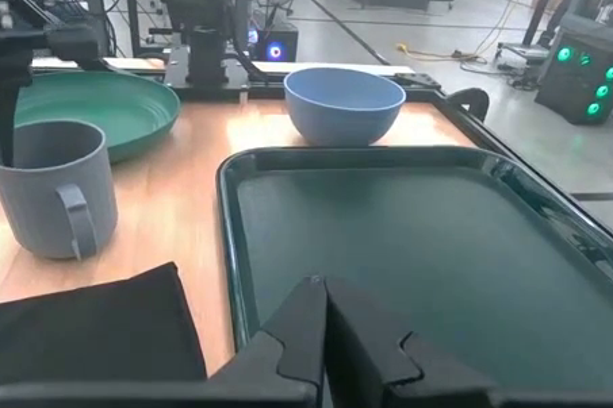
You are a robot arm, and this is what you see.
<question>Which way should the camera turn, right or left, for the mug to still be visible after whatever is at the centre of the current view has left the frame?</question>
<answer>left</answer>
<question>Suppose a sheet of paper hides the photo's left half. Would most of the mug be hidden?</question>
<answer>yes</answer>
